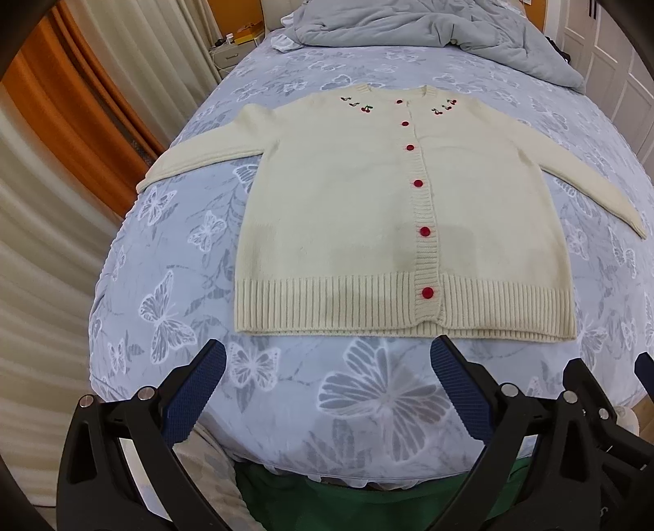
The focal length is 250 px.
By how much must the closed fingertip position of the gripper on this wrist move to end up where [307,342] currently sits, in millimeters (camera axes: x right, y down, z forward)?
(-21, 50, 140)

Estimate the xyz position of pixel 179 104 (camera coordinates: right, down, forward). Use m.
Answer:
(-0.895, -0.988, 1.109)

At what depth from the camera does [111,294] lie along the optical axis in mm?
354

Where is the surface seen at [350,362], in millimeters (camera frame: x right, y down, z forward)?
(26, 102, 255)

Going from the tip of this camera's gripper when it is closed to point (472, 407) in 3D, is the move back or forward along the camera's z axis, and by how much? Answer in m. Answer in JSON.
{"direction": "back", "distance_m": 0.064}

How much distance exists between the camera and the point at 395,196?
0.323m

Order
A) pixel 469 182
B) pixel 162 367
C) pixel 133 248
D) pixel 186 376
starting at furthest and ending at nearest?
pixel 133 248 → pixel 469 182 → pixel 162 367 → pixel 186 376

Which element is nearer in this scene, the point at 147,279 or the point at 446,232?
the point at 446,232

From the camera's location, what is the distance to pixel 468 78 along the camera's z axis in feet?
1.610

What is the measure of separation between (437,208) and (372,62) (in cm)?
61.1

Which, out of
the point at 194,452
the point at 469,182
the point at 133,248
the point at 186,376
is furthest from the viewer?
the point at 133,248

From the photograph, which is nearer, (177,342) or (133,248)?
(177,342)

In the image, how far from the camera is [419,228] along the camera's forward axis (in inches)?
11.37

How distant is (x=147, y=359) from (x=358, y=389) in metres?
0.306

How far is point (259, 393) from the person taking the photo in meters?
0.254

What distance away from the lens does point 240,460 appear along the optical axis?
24.2cm

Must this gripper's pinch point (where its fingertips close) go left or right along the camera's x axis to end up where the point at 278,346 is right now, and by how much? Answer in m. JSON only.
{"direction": "left", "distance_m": 0.054}

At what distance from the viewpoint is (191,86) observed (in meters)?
1.160

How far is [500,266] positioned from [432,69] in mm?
644

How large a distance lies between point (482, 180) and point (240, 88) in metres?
0.717

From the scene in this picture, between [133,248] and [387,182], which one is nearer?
[387,182]

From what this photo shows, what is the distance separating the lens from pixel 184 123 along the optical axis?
1.203 m

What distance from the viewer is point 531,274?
25.4cm

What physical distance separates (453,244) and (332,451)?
27.7 cm

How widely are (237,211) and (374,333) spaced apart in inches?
10.48

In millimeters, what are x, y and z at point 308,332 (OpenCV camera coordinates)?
(-20, 73, 272)

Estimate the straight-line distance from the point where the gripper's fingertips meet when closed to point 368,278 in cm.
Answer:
15.8
